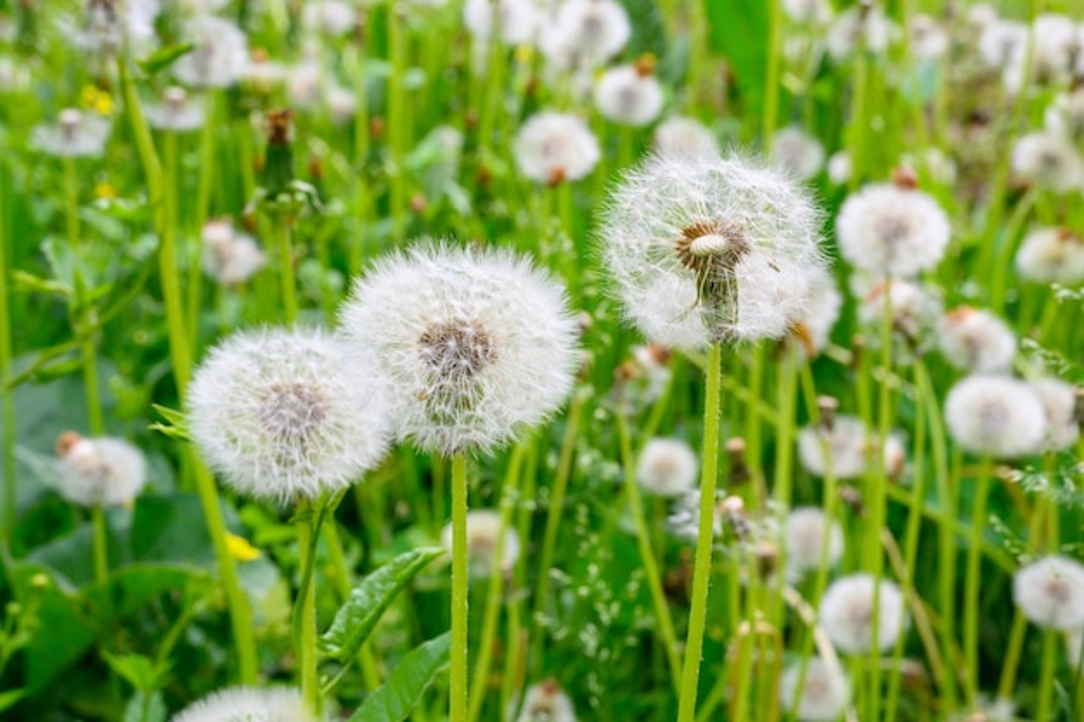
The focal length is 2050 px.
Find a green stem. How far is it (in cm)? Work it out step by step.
Pixel: (648, 551)
Opposite edges: (617, 412), (676, 689)
Span in the image = sqrt((676 - 617)^2 + (689 - 412)^2) = 283 px
True span ≈ 7.5 cm
Depth = focal length * true span / span in the image = 2050 * 7.5 / 283 = 54.3 cm
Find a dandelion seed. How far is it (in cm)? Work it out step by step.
Pixel: (464, 343)
Opposite edges: (354, 290), (567, 393)
Span in the image = sqrt((567 - 354)^2 + (393 - 290)^2) = 237 px
True span ≈ 4.3 cm
Depth = focal length * true span / span in the image = 2050 * 4.3 / 237 = 37.2 cm
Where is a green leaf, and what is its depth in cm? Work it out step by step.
Pixel: (373, 601)
Opposite edges: (326, 651), (426, 547)
Span in the image = sqrt((426 - 326)^2 + (651 - 547)^2) = 144 px
True span ≈ 2.7 cm
Depth = focal length * true span / span in the image = 2050 * 2.7 / 144 = 38.4 cm
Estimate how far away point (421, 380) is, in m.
0.365
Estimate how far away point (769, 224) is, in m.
0.373
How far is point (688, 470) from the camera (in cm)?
61.6
